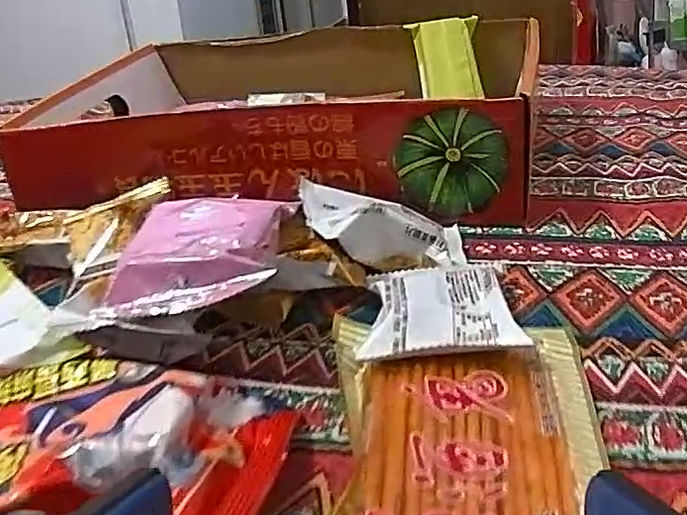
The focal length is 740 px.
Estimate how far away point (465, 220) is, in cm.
38.4
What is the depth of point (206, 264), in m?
0.277
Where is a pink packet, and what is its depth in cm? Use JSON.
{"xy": [194, 255], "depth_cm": 27.9}
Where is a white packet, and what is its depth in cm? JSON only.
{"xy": [387, 237], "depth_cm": 32.8}
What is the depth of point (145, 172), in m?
0.407
